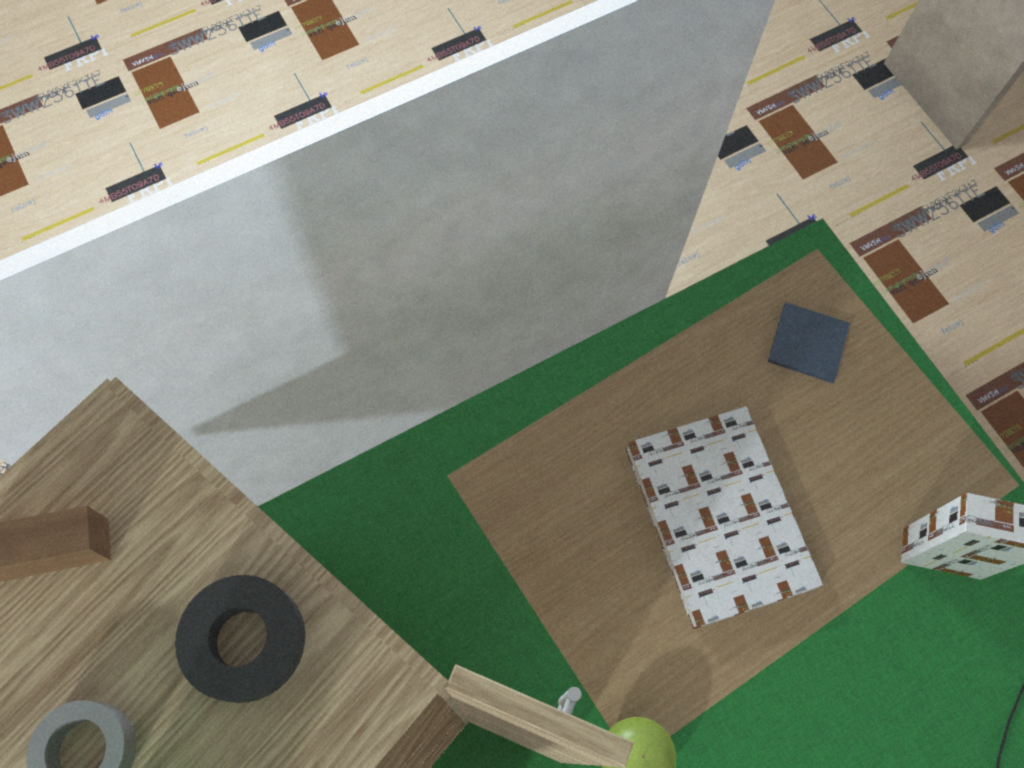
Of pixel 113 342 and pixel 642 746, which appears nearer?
pixel 642 746

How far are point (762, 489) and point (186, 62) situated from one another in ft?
5.70

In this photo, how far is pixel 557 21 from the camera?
1.05 metres

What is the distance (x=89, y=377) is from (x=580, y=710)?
69.3cm

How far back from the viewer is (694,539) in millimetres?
1132

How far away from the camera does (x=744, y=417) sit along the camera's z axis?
46.76 inches

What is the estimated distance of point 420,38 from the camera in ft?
7.45

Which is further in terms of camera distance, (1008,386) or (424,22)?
(424,22)

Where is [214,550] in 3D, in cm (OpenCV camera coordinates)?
(-17.5, 9.8, 57.2)

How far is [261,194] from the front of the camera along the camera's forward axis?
3.354 ft

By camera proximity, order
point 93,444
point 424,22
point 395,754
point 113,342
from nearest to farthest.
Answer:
point 93,444 → point 395,754 → point 113,342 → point 424,22

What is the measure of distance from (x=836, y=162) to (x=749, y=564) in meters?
1.34

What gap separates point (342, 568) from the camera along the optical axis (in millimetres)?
1138

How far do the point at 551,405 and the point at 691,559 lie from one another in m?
0.25

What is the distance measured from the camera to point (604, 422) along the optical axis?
1.21 m

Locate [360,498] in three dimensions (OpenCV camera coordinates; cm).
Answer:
(-18.3, 13.8, 116.8)

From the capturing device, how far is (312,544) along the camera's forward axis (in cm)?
114.7
